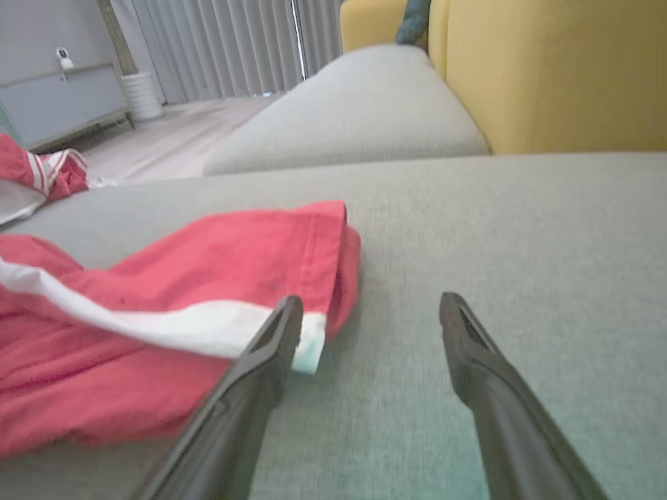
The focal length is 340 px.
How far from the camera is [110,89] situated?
2801 mm

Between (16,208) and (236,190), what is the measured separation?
287mm

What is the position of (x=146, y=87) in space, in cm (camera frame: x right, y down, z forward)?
(-161.9, -140.5, 321.0)

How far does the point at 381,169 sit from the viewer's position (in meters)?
0.391

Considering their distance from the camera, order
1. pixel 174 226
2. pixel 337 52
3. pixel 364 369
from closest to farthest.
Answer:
1. pixel 364 369
2. pixel 174 226
3. pixel 337 52

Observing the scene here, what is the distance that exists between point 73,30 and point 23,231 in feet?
11.337

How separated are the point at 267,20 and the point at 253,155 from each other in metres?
3.415

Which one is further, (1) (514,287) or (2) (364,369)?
(1) (514,287)

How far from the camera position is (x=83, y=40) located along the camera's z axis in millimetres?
2979

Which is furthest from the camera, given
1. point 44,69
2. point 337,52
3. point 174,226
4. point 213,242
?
point 337,52

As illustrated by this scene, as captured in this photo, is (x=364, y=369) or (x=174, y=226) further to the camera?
(x=174, y=226)

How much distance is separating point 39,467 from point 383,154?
1.867 feet

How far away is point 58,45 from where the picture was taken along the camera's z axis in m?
2.774

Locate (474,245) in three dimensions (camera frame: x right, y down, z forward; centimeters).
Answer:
(10.0, -0.3, 23.6)

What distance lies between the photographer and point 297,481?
0.136 m

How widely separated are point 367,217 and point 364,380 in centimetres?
15.4

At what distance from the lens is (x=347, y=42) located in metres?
2.636

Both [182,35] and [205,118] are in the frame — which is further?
[182,35]

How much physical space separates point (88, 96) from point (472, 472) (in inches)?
128.43

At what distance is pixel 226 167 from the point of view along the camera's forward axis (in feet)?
2.222

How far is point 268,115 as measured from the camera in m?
0.877

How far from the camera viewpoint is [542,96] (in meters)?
0.485

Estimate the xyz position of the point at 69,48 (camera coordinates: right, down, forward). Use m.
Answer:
(-2.033, -1.558, 2.864)
